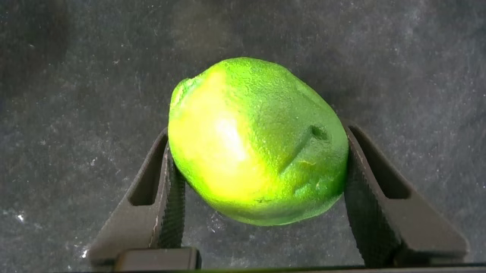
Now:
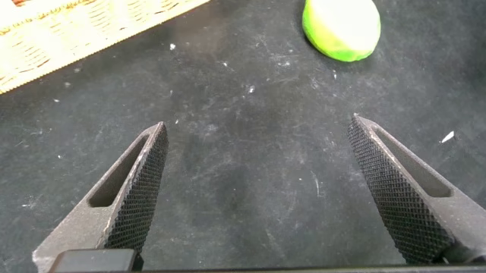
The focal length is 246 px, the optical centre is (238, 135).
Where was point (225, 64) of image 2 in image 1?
[19, 210]
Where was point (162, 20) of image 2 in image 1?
out of view
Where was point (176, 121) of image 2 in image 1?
out of view
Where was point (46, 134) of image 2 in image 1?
out of view
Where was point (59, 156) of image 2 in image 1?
out of view
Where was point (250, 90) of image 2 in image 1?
[83, 256]
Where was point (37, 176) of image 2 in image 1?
out of view
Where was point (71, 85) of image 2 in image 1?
out of view
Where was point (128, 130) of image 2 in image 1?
out of view
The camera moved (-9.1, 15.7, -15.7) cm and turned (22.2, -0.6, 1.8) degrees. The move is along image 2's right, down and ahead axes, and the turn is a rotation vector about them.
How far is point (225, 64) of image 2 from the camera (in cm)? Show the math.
Same point in image 1: (19, 210)
Lens distortion: small
Without the rotation = (19, 210) rotated by (-22.2, 0.6, -1.8) degrees = (-23, 343)
Shift in y = 343 − 64 = 279 px
Pixels from centre = 343 − 135 = 208 px
Depth = (focal length × move down − pixels from centre × move ahead) ÷ shift = (246 × 15.7 − 208 × (-15.7)) ÷ 279 = (3862.2 − (-3265.6)) ÷ 279 = 7127.8 ÷ 279 = 25.5 cm
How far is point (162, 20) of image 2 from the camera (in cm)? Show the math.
Same point in image 1: out of view, so can't triangulate
Depth ≈ 25.3 cm
